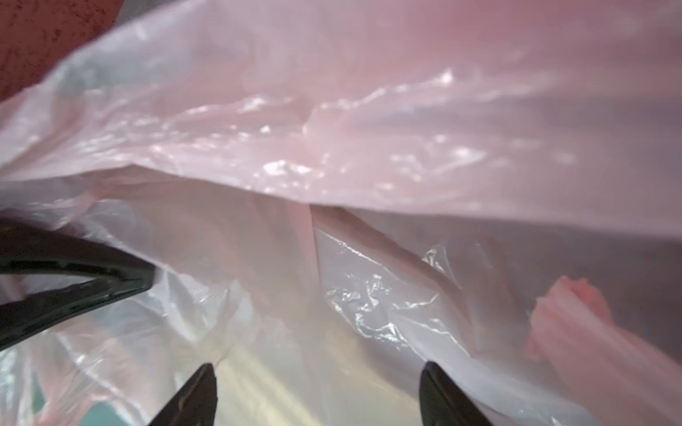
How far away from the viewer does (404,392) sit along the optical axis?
0.222m

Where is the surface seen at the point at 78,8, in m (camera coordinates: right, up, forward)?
(-0.418, 0.304, 0.430)

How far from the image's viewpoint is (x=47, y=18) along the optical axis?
0.406m

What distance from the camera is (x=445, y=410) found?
0.078m

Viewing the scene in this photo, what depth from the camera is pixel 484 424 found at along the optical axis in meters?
0.070

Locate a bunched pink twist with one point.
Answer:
[568, 316]

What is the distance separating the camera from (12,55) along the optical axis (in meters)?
0.391

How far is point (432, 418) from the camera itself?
88mm

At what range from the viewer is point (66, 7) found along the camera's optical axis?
1.376 feet

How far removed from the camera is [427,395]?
91mm
